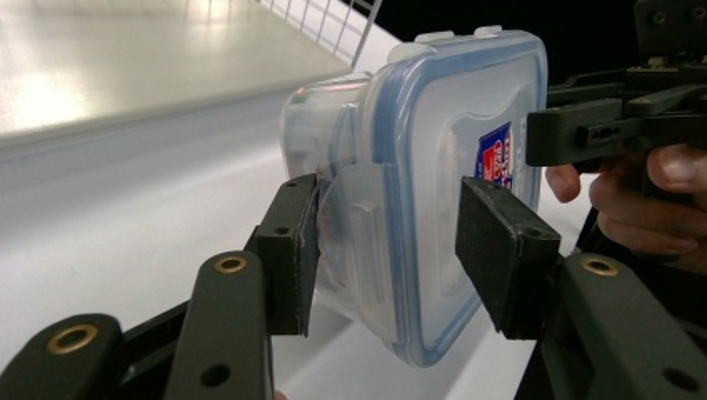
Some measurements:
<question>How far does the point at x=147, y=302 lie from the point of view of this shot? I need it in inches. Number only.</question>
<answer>6.2</answer>
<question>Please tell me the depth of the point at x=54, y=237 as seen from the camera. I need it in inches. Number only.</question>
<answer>6.4</answer>
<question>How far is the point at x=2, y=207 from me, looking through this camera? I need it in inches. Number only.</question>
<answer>6.4</answer>
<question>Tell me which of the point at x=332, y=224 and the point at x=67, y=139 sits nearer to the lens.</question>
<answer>point at x=332, y=224</answer>
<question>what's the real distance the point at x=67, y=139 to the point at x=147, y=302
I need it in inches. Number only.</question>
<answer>4.5</answer>
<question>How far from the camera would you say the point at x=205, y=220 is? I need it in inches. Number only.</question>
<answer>7.7</answer>
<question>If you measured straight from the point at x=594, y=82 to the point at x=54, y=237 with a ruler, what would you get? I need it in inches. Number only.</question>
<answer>11.9</answer>
